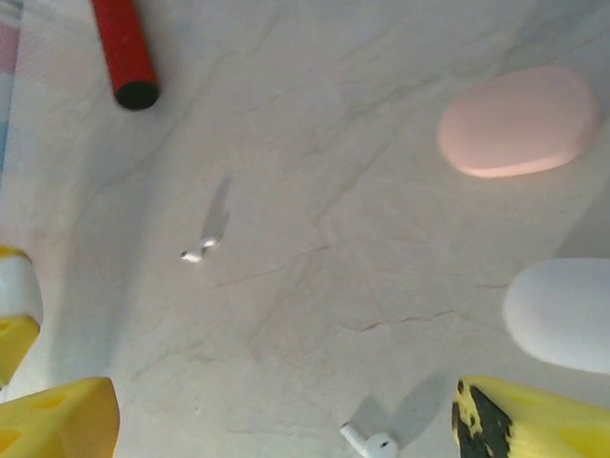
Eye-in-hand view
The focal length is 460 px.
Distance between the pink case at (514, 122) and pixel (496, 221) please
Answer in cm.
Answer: 4.7
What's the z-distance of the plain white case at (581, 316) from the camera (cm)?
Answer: 16.7
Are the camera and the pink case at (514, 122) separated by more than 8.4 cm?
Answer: yes
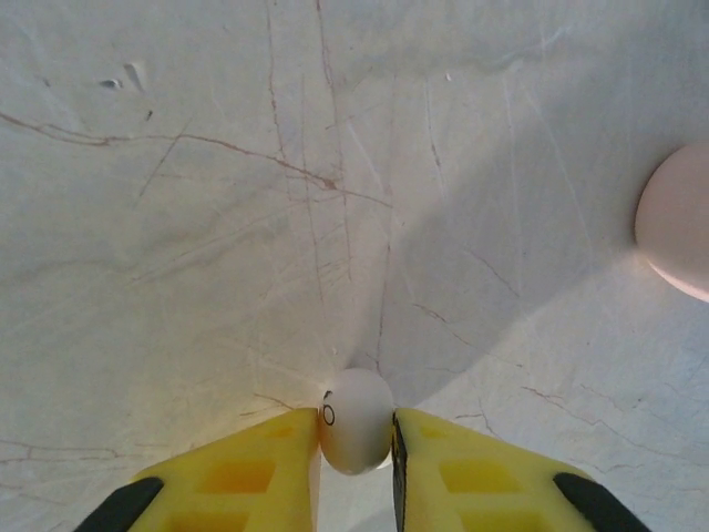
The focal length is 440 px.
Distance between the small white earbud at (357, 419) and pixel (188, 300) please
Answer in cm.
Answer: 3.9
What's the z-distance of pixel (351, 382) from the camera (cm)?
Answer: 8.9
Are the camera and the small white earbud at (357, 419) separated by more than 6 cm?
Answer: yes
